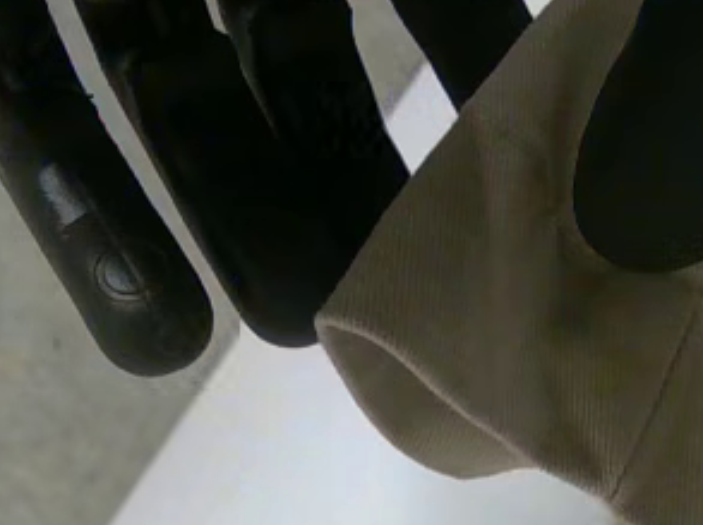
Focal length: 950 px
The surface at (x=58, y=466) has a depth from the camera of 64 cm.
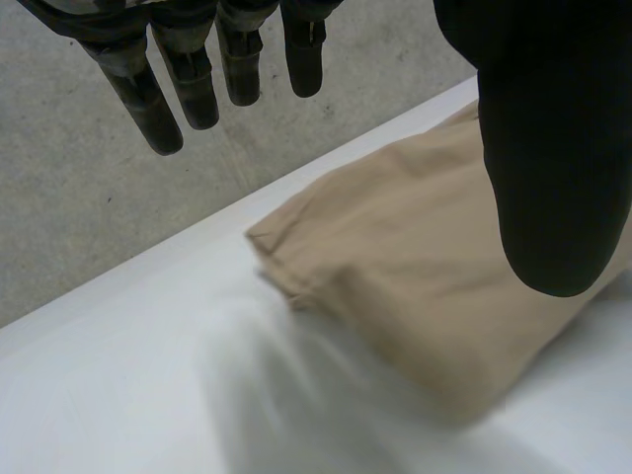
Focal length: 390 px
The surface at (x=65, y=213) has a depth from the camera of 60 cm.
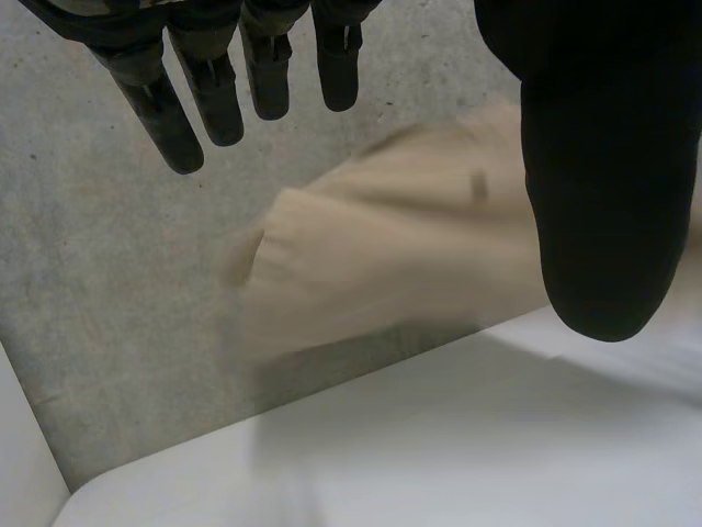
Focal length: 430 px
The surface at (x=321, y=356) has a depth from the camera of 72 cm.
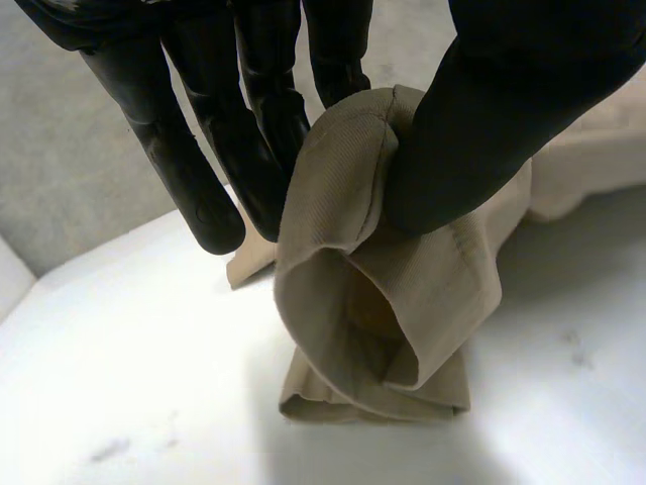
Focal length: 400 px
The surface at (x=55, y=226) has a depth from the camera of 72 cm.
